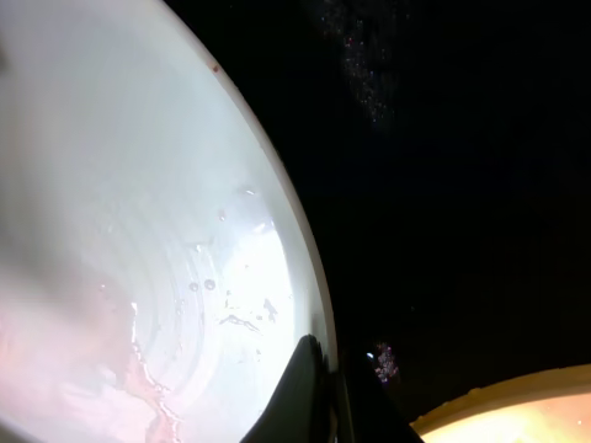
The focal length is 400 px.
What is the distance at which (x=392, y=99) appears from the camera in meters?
0.08

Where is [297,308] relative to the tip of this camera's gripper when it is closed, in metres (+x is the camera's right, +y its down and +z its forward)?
(-0.005, -0.013, 0.005)

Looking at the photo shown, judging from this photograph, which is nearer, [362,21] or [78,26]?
[362,21]

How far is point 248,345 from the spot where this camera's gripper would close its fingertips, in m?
0.02

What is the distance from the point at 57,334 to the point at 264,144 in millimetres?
101

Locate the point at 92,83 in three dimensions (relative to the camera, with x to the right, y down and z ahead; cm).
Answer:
(-4.9, -3.4, 10.0)

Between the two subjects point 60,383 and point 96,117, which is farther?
point 60,383

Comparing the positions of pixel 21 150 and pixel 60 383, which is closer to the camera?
pixel 21 150

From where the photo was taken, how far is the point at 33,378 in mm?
144

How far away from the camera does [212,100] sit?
0.09 metres

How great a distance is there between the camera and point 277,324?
0.10 m

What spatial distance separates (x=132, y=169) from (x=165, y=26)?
0.04 metres

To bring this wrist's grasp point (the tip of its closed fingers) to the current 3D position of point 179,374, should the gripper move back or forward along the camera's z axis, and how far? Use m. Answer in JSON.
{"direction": "forward", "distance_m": 0.028}

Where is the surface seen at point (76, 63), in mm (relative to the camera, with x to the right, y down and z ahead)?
(-53, -38, 99)

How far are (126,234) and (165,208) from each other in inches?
0.64

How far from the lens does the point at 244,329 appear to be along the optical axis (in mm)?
109

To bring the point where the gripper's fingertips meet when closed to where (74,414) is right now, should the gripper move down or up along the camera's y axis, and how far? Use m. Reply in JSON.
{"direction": "down", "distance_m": 0.033}

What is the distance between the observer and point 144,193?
4.16 inches

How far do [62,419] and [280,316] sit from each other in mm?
100

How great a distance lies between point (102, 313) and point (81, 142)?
0.171 ft

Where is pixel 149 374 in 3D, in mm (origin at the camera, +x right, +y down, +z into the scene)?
(-45, 48, 127)

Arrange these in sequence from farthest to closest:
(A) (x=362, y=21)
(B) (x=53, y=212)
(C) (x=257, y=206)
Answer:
(B) (x=53, y=212), (C) (x=257, y=206), (A) (x=362, y=21)

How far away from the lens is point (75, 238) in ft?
0.39

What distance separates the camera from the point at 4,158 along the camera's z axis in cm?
11.6

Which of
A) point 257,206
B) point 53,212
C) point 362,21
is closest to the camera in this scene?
point 362,21

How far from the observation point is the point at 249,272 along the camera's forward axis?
103 millimetres
